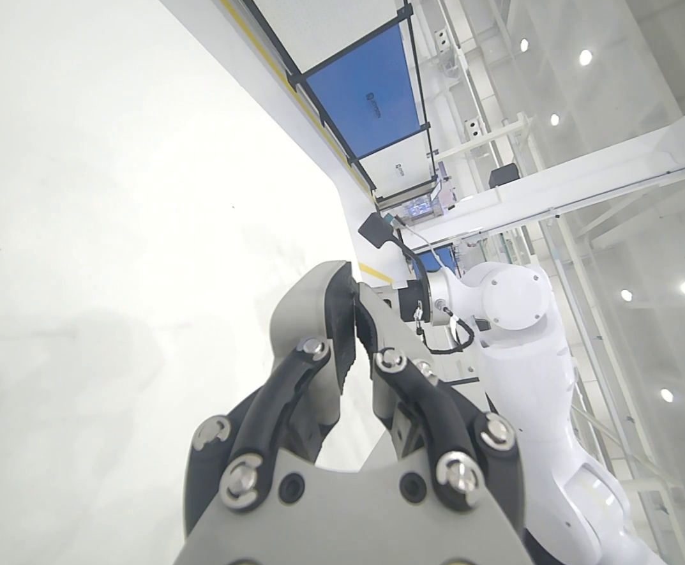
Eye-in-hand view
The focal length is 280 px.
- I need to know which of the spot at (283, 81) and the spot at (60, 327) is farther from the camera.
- the spot at (283, 81)
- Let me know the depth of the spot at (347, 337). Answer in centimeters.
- 11.5 centimetres
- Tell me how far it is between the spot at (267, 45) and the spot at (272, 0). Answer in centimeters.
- 25.0 centimetres
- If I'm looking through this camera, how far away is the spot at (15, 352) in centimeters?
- 14.0 centimetres
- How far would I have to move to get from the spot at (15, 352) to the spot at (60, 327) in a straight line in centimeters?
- 2.0 centimetres
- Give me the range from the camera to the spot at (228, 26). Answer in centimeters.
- 118.0 centimetres
